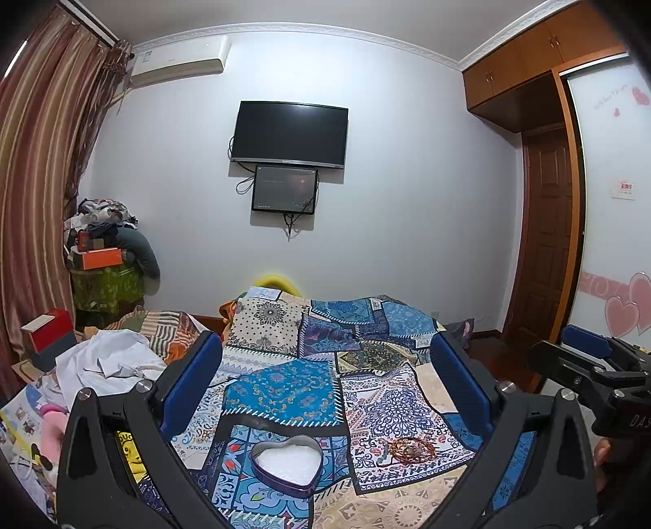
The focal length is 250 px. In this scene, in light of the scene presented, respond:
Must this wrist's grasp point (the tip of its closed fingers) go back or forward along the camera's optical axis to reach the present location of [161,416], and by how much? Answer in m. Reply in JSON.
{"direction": "back", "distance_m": 0.073}

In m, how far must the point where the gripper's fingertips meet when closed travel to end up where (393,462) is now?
0.281

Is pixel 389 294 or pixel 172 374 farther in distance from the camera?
pixel 389 294

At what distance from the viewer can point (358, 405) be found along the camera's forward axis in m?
0.421

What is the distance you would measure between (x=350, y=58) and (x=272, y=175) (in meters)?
1.154

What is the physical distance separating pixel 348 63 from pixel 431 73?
2.411 ft

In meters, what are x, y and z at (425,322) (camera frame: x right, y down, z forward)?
(0.393, 0.240, 0.920)

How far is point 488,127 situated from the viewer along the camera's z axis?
5.512ft

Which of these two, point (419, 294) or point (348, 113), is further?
point (419, 294)

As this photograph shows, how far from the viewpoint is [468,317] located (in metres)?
1.948

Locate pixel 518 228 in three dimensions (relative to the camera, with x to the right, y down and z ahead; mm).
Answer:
(1792, -314, 1820)

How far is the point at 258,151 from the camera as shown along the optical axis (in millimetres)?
1446

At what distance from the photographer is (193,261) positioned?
1.570 m

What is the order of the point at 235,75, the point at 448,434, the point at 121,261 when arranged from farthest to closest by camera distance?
1. the point at 235,75
2. the point at 121,261
3. the point at 448,434

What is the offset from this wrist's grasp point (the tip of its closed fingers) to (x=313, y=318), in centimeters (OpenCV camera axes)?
(-4.6, 16.3, 74.2)

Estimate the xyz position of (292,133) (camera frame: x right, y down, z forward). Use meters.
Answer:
(-0.220, -0.833, 1.453)

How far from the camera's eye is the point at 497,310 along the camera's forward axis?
1989mm

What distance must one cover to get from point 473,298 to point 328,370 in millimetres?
1857

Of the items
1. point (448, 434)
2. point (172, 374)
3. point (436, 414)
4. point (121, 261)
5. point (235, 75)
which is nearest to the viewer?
point (172, 374)

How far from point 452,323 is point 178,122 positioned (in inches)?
102.53

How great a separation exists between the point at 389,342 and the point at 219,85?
194.0 centimetres

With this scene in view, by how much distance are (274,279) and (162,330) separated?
0.847m

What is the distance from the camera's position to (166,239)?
1514 mm

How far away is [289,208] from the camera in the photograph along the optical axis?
152.9cm

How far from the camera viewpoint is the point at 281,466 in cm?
24.7

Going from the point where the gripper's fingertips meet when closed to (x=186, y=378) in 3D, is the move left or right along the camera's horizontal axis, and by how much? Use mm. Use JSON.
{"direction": "left", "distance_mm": 52}

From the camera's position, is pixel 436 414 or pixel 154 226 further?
pixel 154 226
